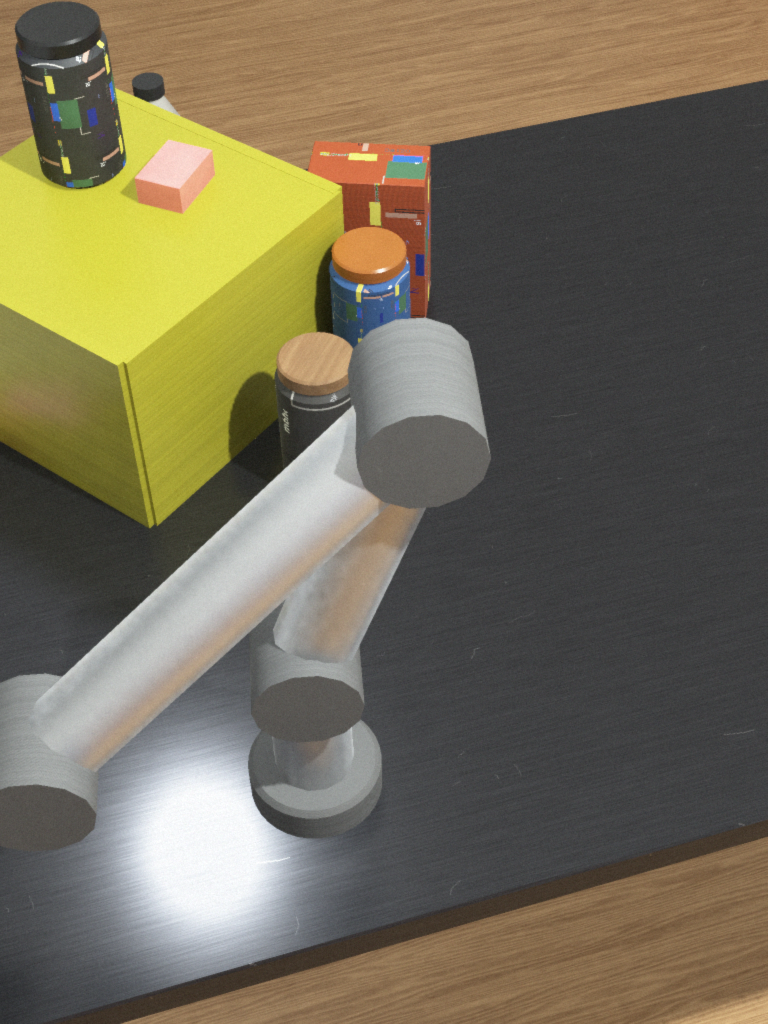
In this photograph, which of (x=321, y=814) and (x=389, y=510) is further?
(x=321, y=814)

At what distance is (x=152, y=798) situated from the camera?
3.801 ft

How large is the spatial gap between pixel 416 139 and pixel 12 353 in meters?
2.086

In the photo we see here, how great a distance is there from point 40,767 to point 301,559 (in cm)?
19.7

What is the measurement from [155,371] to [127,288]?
0.255 feet

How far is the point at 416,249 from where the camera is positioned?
1443mm

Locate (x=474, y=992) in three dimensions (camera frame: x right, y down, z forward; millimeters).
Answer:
(114, 605, 1988)

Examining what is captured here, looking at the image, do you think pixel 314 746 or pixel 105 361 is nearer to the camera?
pixel 314 746

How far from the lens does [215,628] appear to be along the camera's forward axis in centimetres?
90.6

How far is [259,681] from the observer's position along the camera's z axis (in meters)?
1.018

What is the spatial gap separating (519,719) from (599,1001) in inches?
36.06

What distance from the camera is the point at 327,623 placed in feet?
3.227

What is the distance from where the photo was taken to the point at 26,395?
1.328m

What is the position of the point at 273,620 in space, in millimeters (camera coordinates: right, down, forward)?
(-73, 71, 1038)

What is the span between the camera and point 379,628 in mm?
1261

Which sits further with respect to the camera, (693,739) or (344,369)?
(344,369)

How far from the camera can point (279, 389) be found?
1.278 metres
